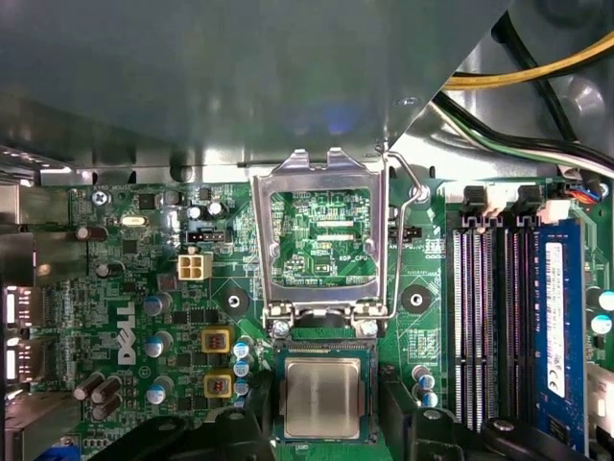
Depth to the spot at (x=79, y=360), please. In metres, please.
0.160 m
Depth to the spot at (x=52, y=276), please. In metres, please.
0.140 m
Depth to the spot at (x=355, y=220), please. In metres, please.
0.156 m
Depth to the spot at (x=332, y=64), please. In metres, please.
0.069 m
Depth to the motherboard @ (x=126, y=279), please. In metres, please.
0.159 m
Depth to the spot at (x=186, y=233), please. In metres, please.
0.157 m
